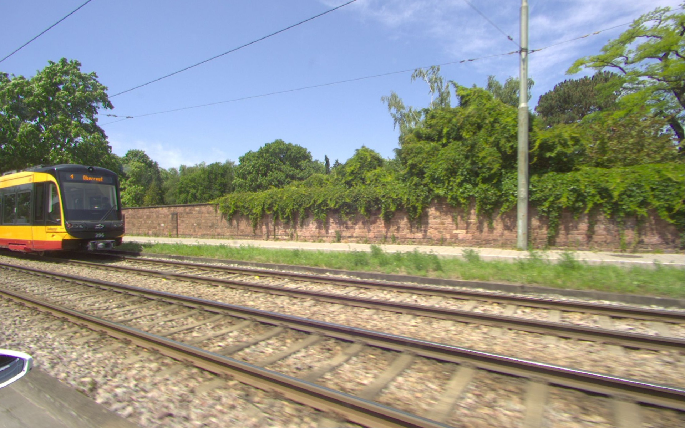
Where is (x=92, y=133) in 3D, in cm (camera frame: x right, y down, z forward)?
(-2633, -879, 3681)

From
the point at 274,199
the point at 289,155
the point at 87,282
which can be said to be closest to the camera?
the point at 87,282

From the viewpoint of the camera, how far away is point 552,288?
664 centimetres

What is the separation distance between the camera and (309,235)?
57.2 ft

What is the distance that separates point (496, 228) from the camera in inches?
520

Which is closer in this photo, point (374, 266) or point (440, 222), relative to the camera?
point (374, 266)

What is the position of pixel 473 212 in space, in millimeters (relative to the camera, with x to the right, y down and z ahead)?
(5086, -286, 13583)

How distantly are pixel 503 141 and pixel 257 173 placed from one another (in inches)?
2509

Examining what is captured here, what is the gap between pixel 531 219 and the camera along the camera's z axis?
496 inches

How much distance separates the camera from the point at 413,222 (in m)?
14.8

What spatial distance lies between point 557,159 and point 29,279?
16689mm

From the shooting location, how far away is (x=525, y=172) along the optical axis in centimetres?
1211

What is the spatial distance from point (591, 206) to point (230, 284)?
37.5ft

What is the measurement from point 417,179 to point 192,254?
9121mm

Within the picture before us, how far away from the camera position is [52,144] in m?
33.3

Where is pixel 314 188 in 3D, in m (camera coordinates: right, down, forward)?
(-1.47, -1.56, 17.88)

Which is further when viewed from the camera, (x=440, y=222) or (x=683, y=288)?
(x=440, y=222)

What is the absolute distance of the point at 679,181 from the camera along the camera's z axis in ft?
34.0

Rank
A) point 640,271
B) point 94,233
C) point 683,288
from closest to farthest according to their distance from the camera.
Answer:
1. point 683,288
2. point 640,271
3. point 94,233

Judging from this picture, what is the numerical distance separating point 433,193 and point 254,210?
952 cm

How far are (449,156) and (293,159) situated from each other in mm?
66436

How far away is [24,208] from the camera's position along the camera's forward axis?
13.9m

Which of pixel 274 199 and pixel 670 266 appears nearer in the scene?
pixel 670 266
